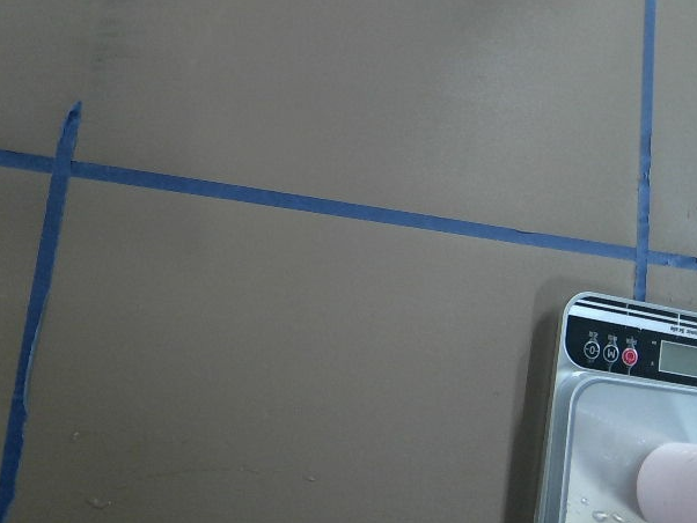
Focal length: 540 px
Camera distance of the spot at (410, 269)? approximately 36.2 centimetres
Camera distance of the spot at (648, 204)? approximately 40.4 centimetres
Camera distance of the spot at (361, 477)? approximately 34.3 centimetres
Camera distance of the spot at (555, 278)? approximately 38.3 centimetres
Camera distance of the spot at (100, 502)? approximately 31.2 centimetres
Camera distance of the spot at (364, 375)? approximately 34.9 centimetres
